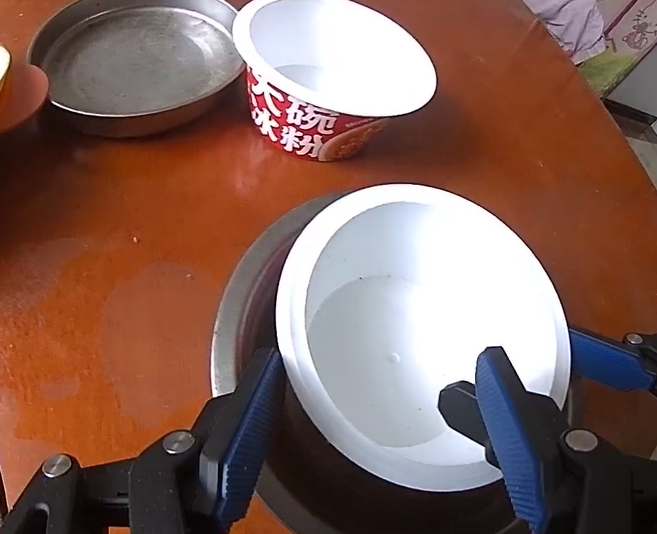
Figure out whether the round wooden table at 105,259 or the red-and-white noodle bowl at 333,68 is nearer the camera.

The round wooden table.

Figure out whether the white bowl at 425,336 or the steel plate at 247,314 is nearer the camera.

The steel plate.

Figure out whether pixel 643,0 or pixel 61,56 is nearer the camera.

Pixel 61,56.

